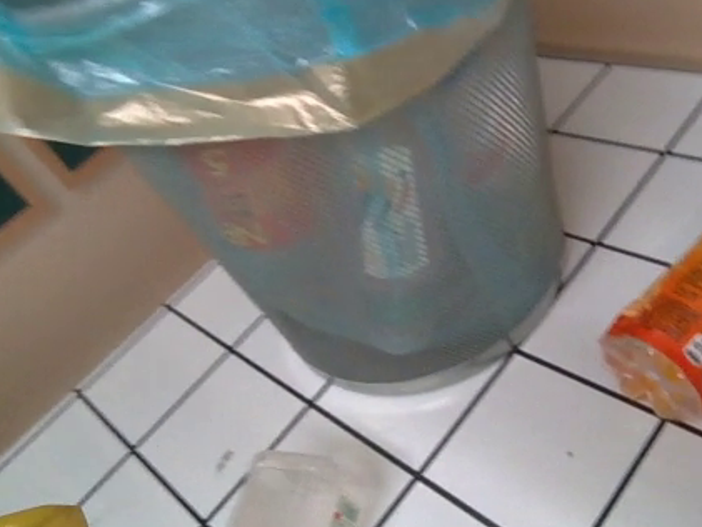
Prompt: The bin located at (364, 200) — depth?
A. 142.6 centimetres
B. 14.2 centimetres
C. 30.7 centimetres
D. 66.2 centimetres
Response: C

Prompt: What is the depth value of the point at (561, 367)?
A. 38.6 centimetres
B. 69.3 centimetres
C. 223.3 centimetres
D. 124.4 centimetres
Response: A

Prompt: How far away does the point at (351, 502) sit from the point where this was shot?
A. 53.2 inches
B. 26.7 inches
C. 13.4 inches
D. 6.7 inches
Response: C

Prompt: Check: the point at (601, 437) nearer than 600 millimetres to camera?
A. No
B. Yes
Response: B

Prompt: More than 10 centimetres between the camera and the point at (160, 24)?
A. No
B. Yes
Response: B

